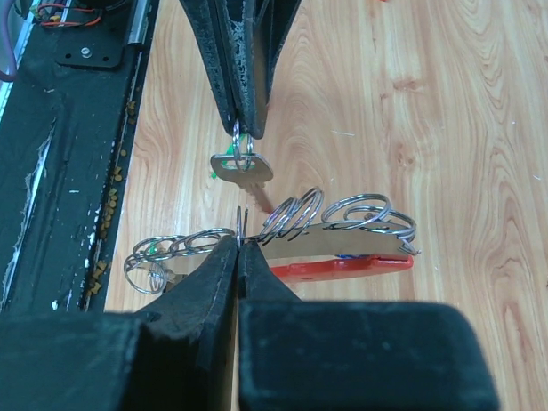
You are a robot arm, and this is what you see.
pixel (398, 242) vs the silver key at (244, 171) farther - the silver key at (244, 171)
